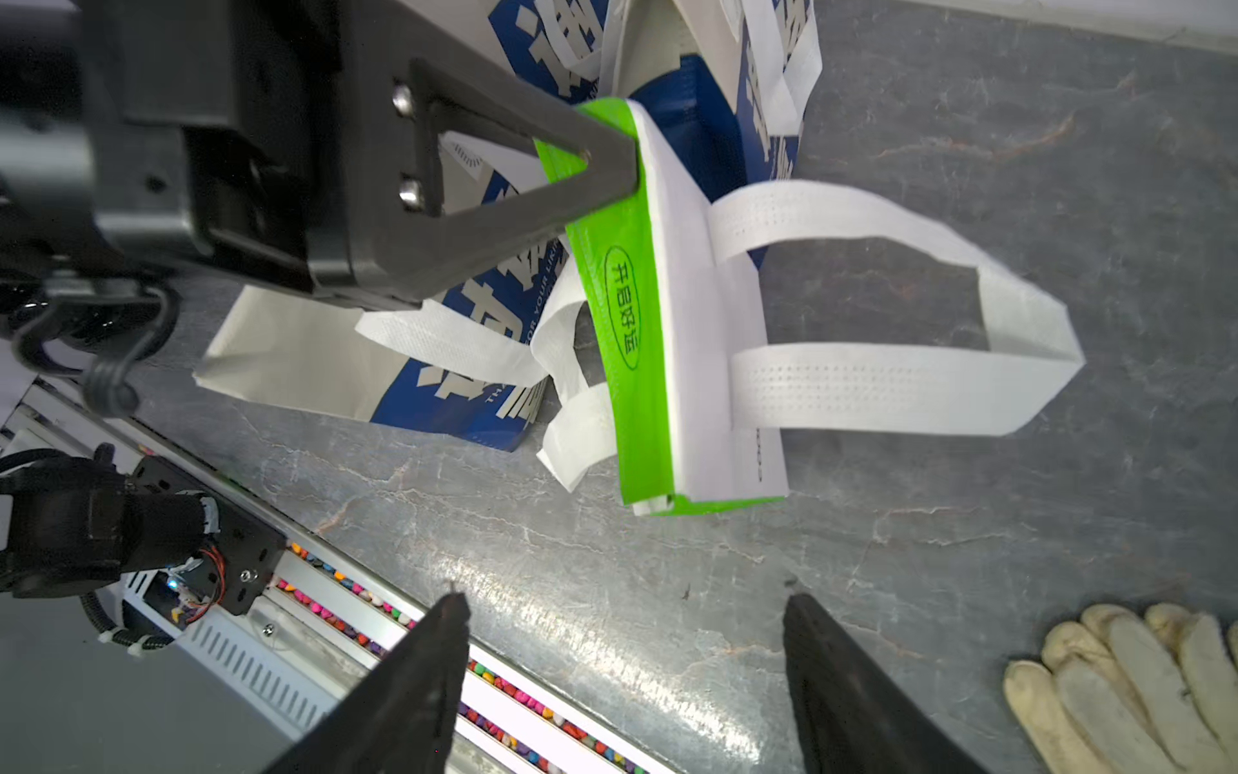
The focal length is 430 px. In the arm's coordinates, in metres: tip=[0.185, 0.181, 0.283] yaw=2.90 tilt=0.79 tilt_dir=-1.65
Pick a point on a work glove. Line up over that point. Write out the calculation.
Work glove: pixel (1128, 700)
Where the gripper would land: (678, 552)
Gap right in the image ≈ 0.285 m
Gap up in the image ≈ -0.078 m
Image right, in the arm's axes = (cos(yaw), sin(yaw)) = (cos(2.90), sin(2.90)) = (-0.971, 0.239)
Image up, in the arm's axes = (-sin(yaw), cos(yaw)) = (-0.239, -0.971)
Move = gap right × image right + gap up × image up = 0.285 × (-0.971, 0.239) + (-0.078) × (-0.239, -0.971) = (-0.258, 0.144) m
New position = tip + move = (0.185, 0.181) + (-0.258, 0.144) = (-0.073, 0.325) m
Distance to move = √((-0.258)² + 0.144²) = 0.295 m
Lined up to begin with (within 0.02 m)? 0.295 ≥ 0.02, so no
